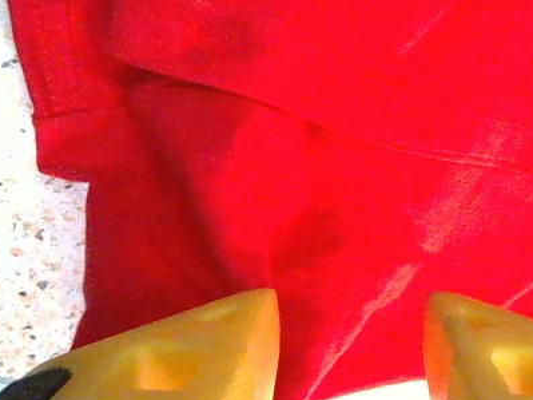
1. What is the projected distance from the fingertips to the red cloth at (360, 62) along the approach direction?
7.9 cm.
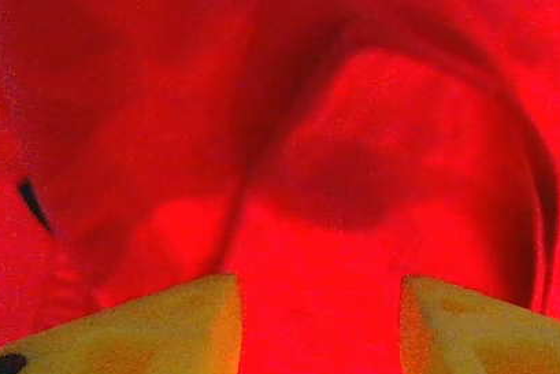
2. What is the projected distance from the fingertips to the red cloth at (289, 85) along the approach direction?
4.0 cm.
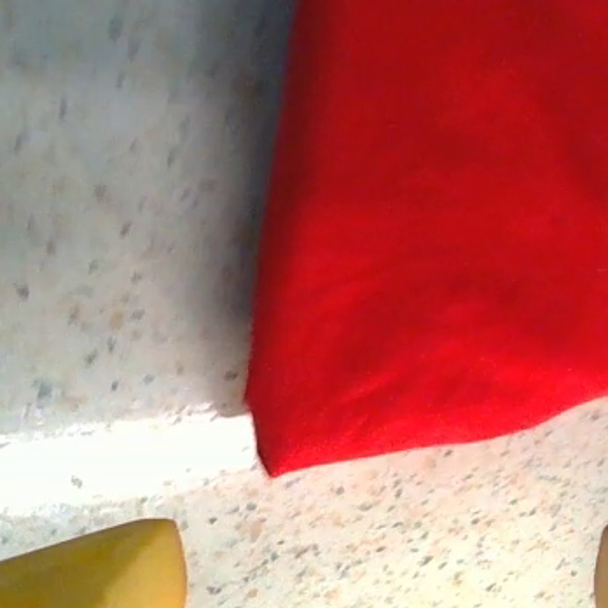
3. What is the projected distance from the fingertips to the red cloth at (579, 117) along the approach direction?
8.4 cm.
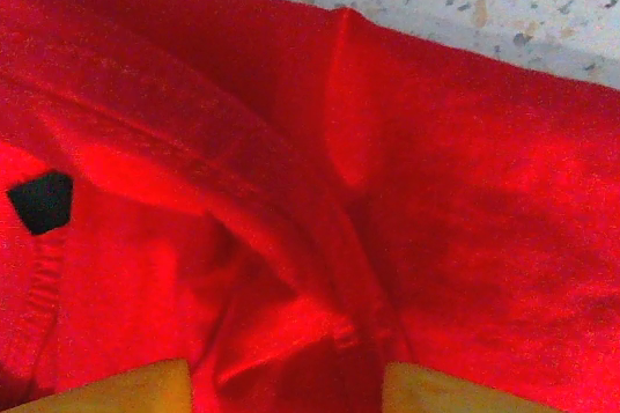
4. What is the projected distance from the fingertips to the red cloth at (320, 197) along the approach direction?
2.5 cm.
